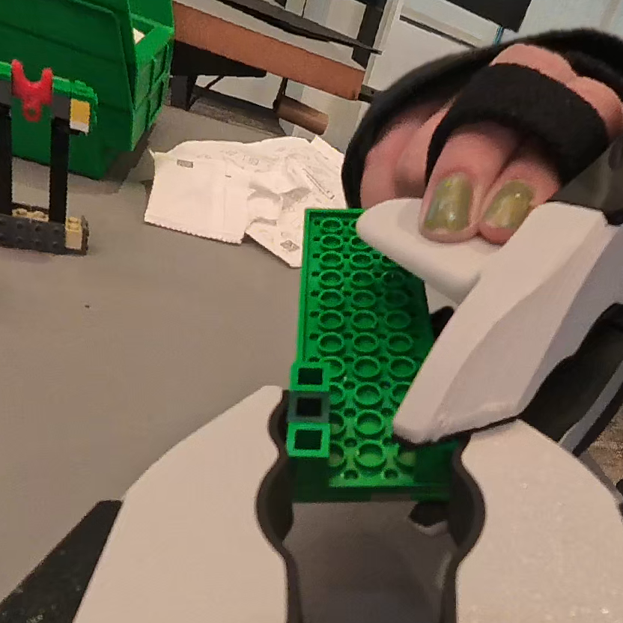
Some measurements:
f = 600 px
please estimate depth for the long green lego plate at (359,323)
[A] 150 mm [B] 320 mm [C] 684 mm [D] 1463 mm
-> [A] 150 mm
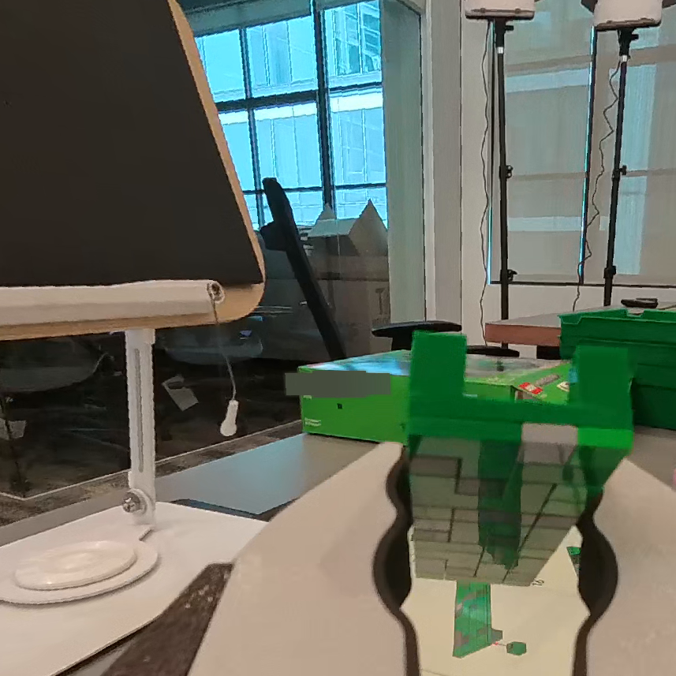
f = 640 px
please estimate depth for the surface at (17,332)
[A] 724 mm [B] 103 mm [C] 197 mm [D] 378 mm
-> [D] 378 mm
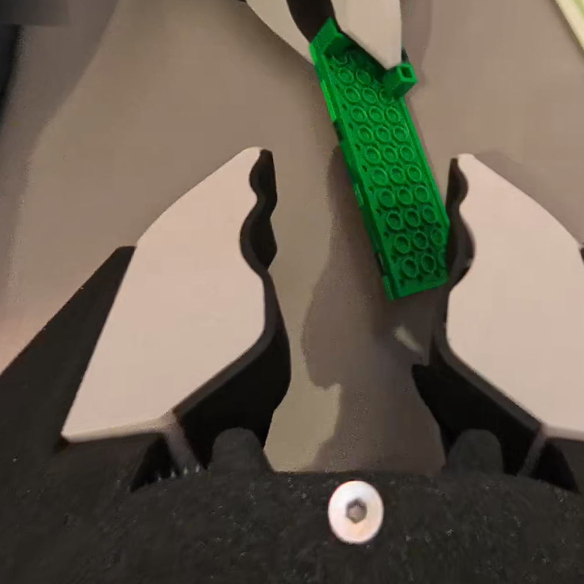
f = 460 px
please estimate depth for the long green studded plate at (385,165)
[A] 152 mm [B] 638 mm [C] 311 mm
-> [A] 152 mm
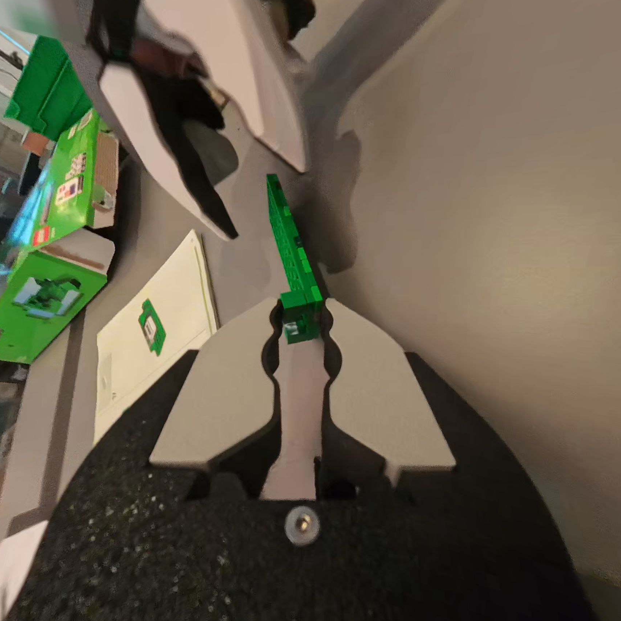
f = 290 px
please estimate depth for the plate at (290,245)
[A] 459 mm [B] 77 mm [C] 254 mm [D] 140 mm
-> [D] 140 mm
